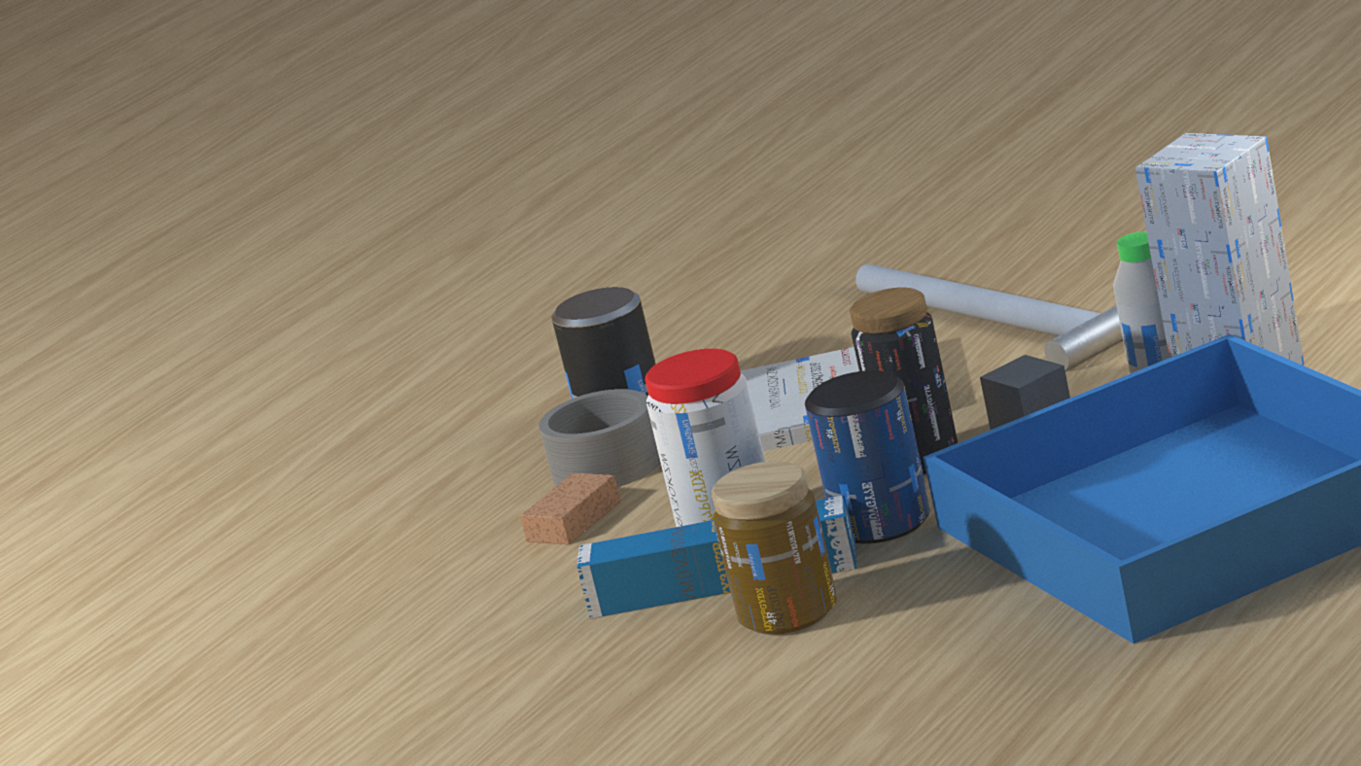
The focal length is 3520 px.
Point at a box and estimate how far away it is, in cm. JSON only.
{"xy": [570, 508], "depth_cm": 270.7}
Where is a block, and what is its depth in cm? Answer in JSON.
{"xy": [1023, 389], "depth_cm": 267.6}
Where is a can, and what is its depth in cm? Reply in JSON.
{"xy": [604, 341], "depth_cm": 283.7}
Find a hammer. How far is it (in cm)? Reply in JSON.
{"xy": [1008, 309], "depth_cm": 290.2}
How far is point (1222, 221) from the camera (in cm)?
261.4
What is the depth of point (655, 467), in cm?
280.5
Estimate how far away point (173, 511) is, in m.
2.94
